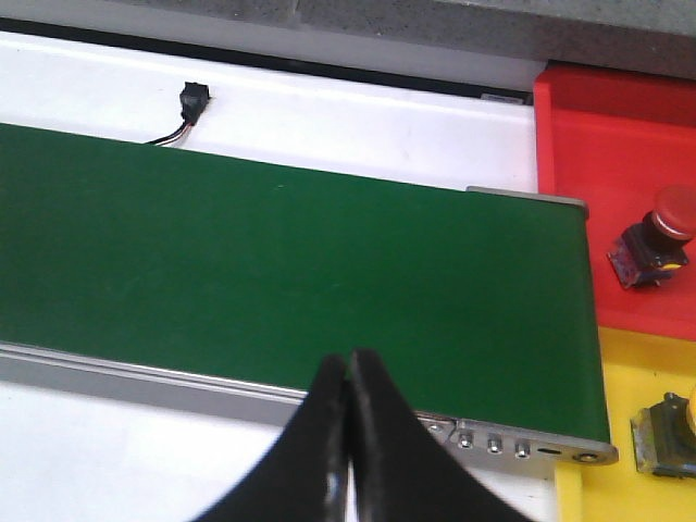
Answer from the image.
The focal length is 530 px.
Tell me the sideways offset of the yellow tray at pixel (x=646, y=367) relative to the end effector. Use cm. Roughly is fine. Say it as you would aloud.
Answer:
Right: nineteen centimetres
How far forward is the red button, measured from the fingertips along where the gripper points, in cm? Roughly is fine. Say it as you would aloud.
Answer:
Twenty-three centimetres
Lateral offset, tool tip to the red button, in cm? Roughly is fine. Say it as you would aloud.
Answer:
Right: twenty centimetres
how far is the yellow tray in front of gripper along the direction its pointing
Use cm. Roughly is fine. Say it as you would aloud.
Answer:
Twenty-one centimetres
